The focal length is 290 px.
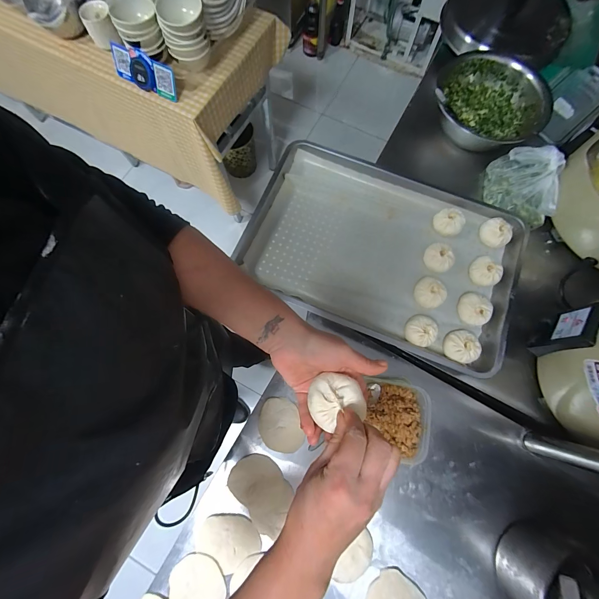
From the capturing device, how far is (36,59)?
0.986 metres

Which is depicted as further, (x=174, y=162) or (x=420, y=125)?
(x=174, y=162)

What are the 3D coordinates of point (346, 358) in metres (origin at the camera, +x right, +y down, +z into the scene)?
(0.053, 0.066, 0.326)

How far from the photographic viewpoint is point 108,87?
0.941 m

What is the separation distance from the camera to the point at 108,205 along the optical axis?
22.7 centimetres

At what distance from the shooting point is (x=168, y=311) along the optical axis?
29.7cm

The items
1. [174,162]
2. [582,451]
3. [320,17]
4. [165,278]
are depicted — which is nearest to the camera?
[165,278]

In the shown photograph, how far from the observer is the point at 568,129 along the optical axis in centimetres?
79.6

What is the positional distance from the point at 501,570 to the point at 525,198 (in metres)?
0.757

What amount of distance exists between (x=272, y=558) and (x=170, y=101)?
3.665 ft

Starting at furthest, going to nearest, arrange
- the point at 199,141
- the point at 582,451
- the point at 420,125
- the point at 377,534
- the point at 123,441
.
the point at 199,141 > the point at 420,125 > the point at 377,534 > the point at 582,451 > the point at 123,441

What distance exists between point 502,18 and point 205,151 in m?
0.937

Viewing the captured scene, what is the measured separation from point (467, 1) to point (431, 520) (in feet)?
4.280

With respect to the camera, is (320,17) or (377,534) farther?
(320,17)

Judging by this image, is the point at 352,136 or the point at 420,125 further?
the point at 352,136

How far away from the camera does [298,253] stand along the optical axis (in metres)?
0.678

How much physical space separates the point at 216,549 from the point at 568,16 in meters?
1.724

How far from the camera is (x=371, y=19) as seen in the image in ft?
6.456

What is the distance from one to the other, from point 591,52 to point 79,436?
141.6 centimetres

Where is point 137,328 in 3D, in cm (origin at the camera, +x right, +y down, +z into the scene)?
(-14.3, 2.5, 25.5)

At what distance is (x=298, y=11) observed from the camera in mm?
1869

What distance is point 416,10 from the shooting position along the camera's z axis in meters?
1.633

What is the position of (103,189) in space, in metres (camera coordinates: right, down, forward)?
(-0.153, -0.086, 0.225)
